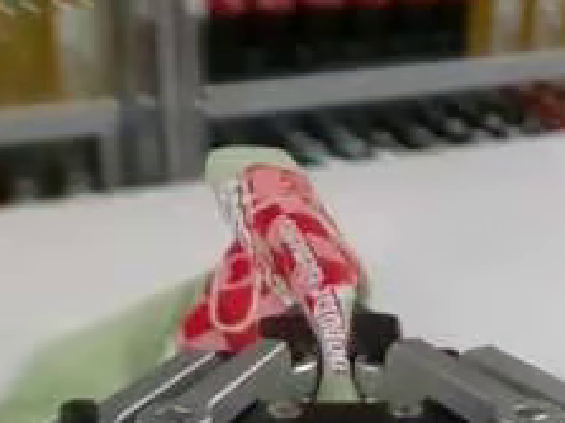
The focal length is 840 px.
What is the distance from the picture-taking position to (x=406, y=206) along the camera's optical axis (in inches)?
22.25

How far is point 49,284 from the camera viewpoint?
0.462m

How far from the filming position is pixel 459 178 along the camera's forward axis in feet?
2.013

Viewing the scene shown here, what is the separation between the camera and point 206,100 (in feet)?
3.459

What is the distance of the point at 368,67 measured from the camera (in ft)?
3.788

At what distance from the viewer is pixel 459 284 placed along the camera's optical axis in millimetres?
472

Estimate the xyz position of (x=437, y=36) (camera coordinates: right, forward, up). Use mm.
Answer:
(223, 1189, 253)

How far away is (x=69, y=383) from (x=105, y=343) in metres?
0.026

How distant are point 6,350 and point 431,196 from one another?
305mm

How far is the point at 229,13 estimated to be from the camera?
41.52 inches

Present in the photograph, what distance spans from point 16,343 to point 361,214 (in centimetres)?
23.9

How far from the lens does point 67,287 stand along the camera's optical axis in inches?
18.22

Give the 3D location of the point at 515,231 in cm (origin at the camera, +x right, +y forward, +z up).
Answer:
(14.8, 53.7, -1.2)

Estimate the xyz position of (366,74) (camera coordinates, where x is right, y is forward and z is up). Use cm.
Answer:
(11.4, 113.1, 18.8)

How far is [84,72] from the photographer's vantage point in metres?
1.009

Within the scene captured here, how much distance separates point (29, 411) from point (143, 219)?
199mm
